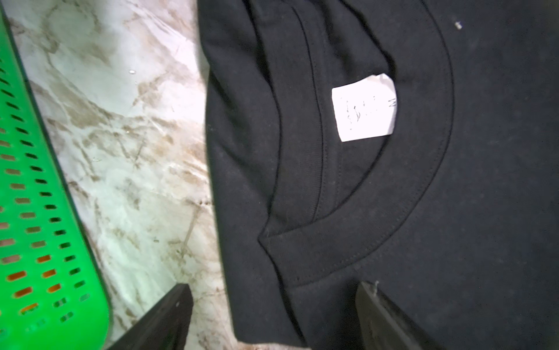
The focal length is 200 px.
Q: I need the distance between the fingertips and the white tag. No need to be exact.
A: 10 centimetres.
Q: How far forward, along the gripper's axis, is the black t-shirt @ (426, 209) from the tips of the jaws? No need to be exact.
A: 2 centimetres.
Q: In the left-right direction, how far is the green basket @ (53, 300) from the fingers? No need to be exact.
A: 11 centimetres to the left.
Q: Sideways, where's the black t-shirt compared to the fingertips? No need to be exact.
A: 7 centimetres to the right.
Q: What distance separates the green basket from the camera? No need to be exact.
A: 10 centimetres.
